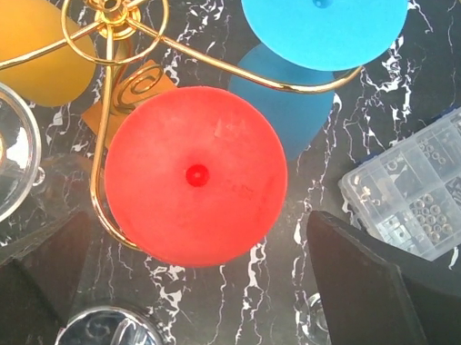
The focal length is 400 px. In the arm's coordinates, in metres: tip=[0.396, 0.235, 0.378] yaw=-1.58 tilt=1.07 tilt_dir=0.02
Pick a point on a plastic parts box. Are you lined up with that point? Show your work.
Plastic parts box: at (438, 178)
Where the gripper would land if it went straight down: (199, 220)
Offset right in the picture: about 0.274 m
Offset up in the picture: about 0.068 m
Picture right, in the arm's axes = (cos(yaw), sin(yaw)) = (cos(-1.58), sin(-1.58)) = (-0.009, -1.000)
Picture up, in the arm's axes = (-sin(yaw), cos(yaw)) = (1.000, -0.009)
Move = offset right * picture right + offset up * picture up = 0.274 * (-0.009, -1.000) + 0.068 * (1.000, -0.009) = (0.066, -0.275) m
Target = tip + move = (0.396, 0.235) + (0.066, -0.275) = (0.462, -0.040) m
Length of the move = sqrt(0.066^2 + (-0.275)^2) = 0.283 m
Lined up (within 0.02 m)? 0.283 >= 0.02, so no
